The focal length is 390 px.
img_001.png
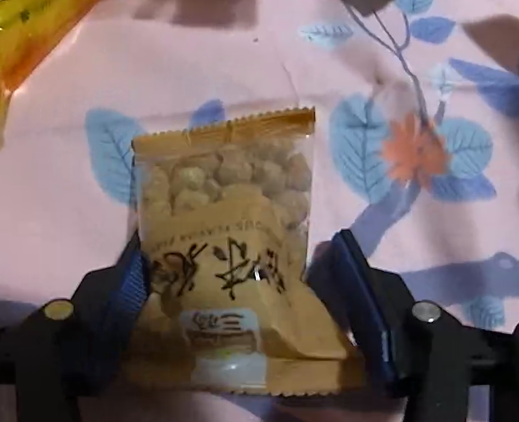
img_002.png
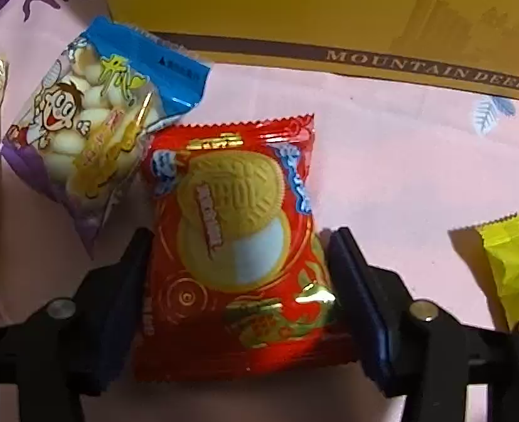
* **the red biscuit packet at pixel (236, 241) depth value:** 105 millimeters
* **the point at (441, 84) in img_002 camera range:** 151 millimeters
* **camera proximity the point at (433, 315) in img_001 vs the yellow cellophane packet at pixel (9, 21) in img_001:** The point at (433, 315) in img_001
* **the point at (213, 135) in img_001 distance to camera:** 118 millimeters
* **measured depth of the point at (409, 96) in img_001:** 149 millimeters
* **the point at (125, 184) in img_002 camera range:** 118 millimeters
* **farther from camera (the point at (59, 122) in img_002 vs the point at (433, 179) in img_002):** The point at (433, 179) in img_002
